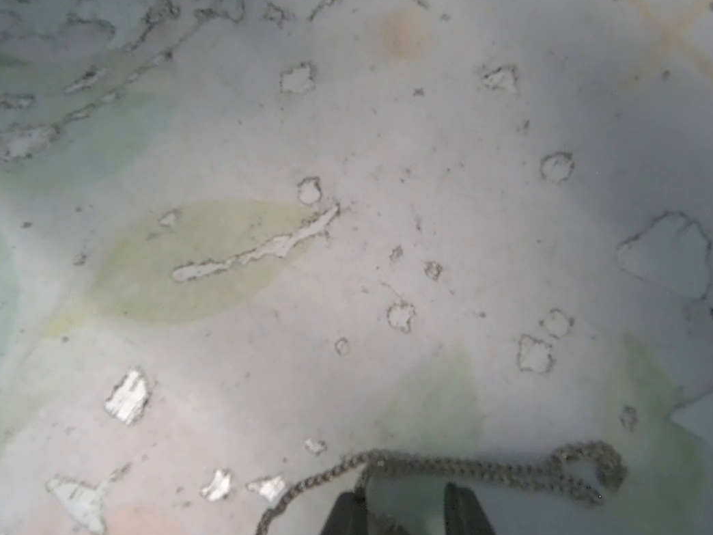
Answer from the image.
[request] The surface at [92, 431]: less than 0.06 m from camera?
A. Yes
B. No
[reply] B
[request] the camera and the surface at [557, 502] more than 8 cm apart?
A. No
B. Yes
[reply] B
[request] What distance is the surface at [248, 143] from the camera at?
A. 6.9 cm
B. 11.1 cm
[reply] B
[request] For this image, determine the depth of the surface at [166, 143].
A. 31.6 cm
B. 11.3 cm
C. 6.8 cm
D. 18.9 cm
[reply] B
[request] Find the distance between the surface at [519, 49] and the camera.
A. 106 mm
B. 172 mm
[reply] A
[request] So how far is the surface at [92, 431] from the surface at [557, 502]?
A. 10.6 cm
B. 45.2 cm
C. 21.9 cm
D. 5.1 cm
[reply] A
